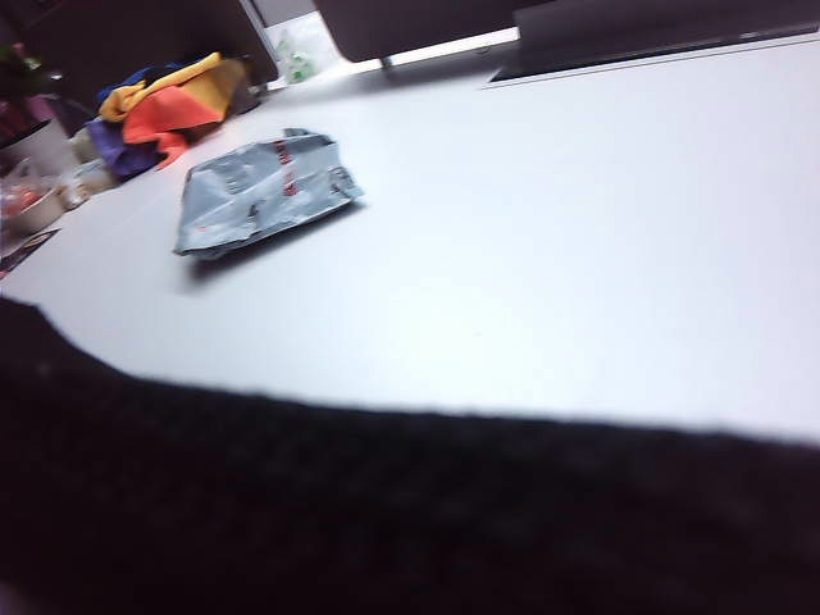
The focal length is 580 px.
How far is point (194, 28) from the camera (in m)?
1.342
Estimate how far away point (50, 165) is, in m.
1.542
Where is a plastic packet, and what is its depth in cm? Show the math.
Position in the image: (265, 188)
Edge pixels: (180, 221), (338, 160)
Size in pixels = sqrt((338 - 180)**2 + (221 - 160)**2) = 169 px
Real size ~ 21.0 cm
Depth = focal length * real size / size in pixels = 580 * 21.0 / 169 = 72.1 cm
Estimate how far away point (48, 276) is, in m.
0.943
